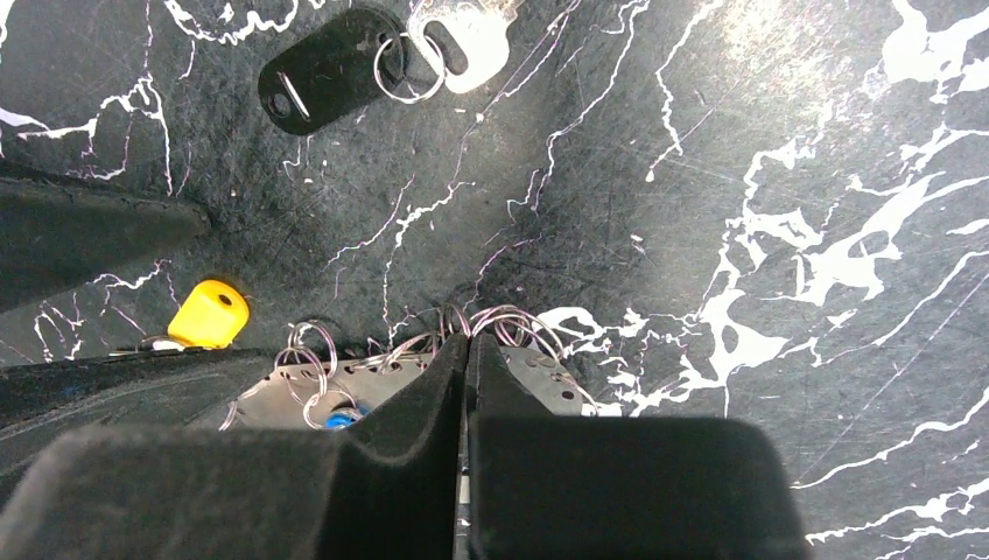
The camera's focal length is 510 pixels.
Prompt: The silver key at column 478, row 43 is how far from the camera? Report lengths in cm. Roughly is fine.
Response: 13cm.

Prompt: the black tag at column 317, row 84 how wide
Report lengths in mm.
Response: 22mm.

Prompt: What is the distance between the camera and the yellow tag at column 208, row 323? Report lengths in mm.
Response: 193mm.

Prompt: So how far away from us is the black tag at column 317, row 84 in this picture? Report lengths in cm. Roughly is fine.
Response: 14cm.

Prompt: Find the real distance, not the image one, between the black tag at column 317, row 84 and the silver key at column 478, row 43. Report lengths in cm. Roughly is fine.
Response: 5cm.

